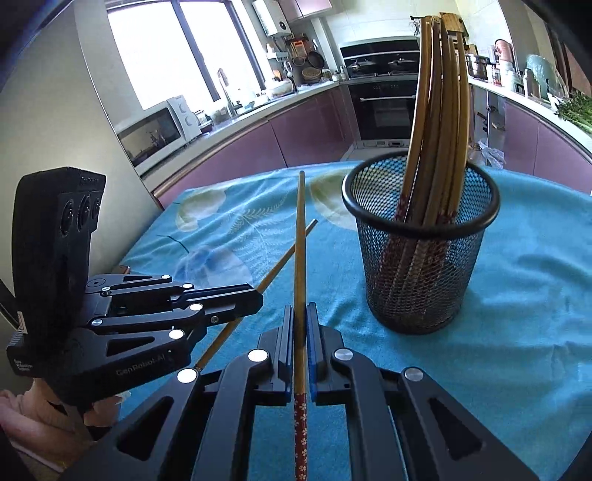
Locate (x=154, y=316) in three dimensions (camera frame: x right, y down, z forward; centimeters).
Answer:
(-7.6, 3.2, 10.1)

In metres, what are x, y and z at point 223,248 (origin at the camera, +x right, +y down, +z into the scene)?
(-0.094, -0.010, 0.281)

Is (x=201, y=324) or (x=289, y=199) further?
(x=289, y=199)

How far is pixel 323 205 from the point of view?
279 millimetres

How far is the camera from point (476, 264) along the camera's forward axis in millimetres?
149

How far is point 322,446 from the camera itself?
101mm

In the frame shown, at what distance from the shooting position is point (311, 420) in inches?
4.56

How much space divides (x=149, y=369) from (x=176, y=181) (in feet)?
2.31

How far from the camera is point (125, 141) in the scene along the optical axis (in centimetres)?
58.3

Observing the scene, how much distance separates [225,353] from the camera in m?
0.17

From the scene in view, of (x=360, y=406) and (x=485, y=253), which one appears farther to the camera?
(x=485, y=253)

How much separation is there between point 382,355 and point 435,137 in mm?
142

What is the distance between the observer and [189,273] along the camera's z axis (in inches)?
10.57

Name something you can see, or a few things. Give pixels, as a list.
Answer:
- bench (518, 315)

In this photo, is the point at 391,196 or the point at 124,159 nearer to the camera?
the point at 391,196

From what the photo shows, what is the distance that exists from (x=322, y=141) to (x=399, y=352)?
1.70 metres

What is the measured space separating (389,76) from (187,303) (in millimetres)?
2326

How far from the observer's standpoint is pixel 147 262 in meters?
0.34
